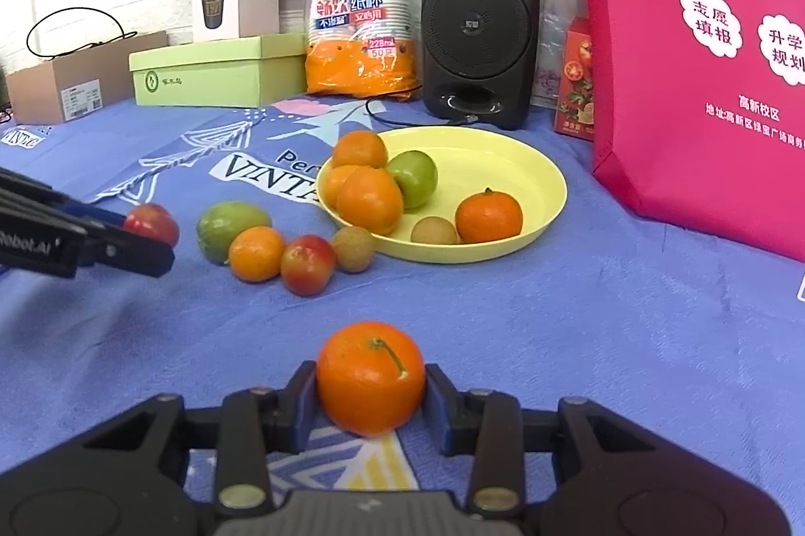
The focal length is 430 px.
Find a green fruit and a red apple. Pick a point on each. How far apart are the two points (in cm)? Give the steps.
Green fruit: pixel (225, 220), depth ≈ 24.9 cm
Red apple: pixel (306, 268), depth ≈ 22.2 cm
Difference across the image ≈ 6.0 cm
Depth difference = 24.9 - 22.2 = 2.7 cm
Distance = sqrt(difference across the image^2 + depth difference^2) = sqrt(6.0^2 + 2.7^2) = 6.6 cm
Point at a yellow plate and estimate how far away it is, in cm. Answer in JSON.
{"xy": [474, 160], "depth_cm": 36.2}
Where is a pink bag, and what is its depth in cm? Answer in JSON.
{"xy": [704, 160], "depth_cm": 25.3}
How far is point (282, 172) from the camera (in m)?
0.352
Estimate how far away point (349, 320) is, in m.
0.216
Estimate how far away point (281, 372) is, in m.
0.186
